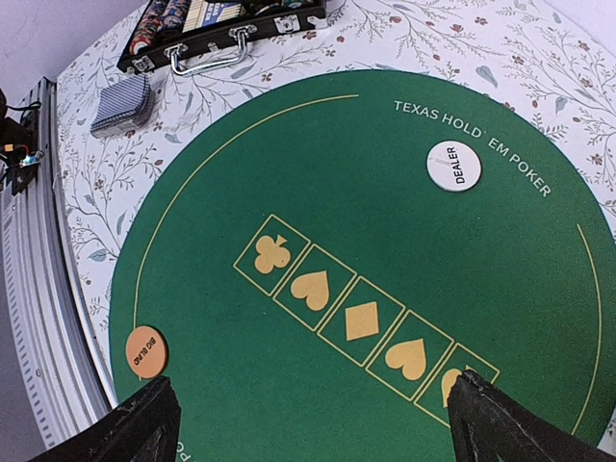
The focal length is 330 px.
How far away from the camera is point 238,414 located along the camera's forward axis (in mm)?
230

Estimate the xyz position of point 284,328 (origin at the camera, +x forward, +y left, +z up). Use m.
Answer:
(0.244, 0.019, -0.077)

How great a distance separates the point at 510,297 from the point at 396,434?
13.3 cm

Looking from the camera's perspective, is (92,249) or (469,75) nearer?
(469,75)

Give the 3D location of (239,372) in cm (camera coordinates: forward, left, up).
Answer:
(24.0, 5.6, -11.4)

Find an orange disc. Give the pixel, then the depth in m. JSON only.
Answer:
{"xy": [146, 351], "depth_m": 0.258}

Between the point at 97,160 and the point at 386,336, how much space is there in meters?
0.393

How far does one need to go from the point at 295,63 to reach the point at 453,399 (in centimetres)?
34.4

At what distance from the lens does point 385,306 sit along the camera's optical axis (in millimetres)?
234

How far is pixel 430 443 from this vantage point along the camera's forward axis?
0.194 m

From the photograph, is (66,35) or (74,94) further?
(66,35)

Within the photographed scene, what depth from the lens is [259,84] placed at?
1.087ft

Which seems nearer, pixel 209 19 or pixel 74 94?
pixel 209 19

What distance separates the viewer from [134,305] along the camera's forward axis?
10.96 inches

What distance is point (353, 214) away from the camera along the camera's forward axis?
0.261 metres

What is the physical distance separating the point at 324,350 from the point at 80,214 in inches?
13.00

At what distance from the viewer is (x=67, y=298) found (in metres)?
0.316

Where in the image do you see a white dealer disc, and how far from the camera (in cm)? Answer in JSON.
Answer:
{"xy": [454, 166], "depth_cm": 25.3}

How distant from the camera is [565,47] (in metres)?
0.271
